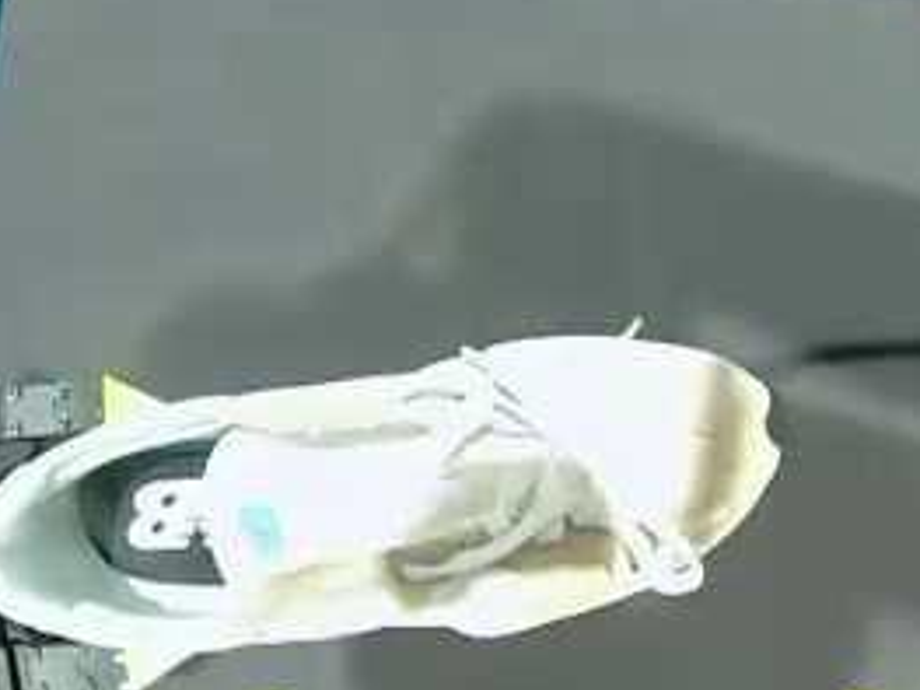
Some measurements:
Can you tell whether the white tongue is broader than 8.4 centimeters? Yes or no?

No.

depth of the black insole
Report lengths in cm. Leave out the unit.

24.6

